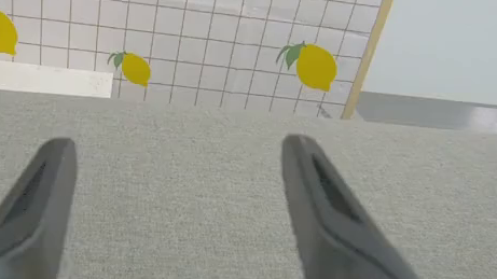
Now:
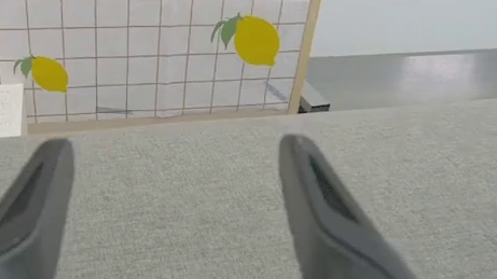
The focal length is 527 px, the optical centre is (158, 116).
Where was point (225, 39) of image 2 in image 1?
[289, 62]
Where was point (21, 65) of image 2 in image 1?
[114, 58]
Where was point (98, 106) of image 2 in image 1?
[171, 102]
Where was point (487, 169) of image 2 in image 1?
[461, 171]
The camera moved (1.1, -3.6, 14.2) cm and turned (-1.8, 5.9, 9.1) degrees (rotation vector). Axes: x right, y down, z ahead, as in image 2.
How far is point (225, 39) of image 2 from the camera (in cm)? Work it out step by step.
In image 1: (289, 62)
Lens distortion: small
With the camera's turn undone = (289, 62) rotated by (1.8, -5.9, -9.1) degrees = (222, 31)
Disparity in y = 31 - 39 = -8 px, too small to triangulate
Depth by eye ~ 84.4 cm
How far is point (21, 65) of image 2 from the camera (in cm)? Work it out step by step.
In image 1: (114, 58)
Lens distortion: small
With the camera's turn undone = (114, 58) rotated by (1.8, -5.9, -9.1) degrees = (48, 52)
Disparity in x = 48 - 21 = 27 px
Pixels from centre = 48 - 158 = -110 px
Depth = (focal length * move right - pixels from centre * move ahead) / disparity = (527 * 1.1 - (-110) * 14.2) / 27 = (579.7 - (-1562)) / 27 = 2141.7 / 27 = 79.3 cm
